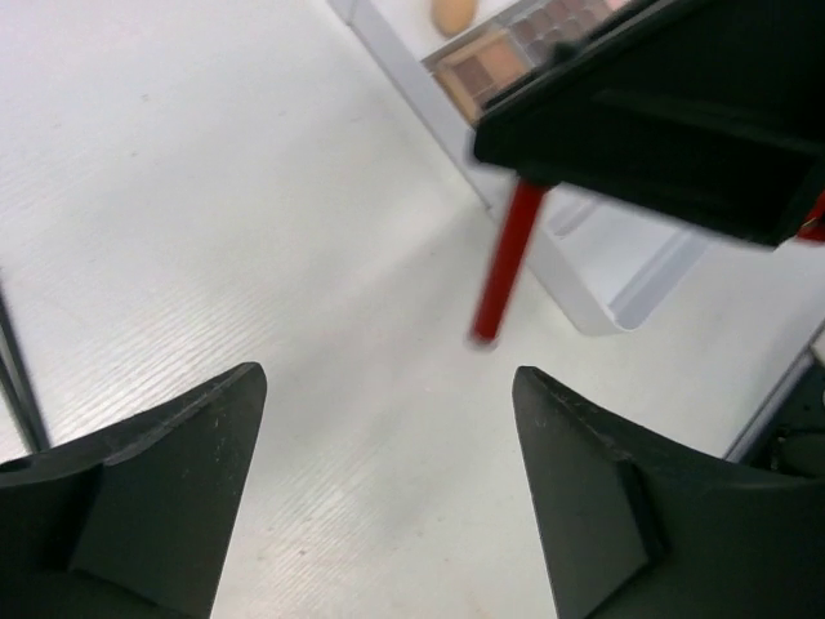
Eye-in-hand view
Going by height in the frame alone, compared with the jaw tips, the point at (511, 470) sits lower.
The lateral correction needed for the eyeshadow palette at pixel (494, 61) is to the right.
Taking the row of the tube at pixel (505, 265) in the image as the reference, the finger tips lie below it.
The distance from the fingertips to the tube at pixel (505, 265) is 5.0cm.
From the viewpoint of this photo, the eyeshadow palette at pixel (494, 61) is 37.2cm away.
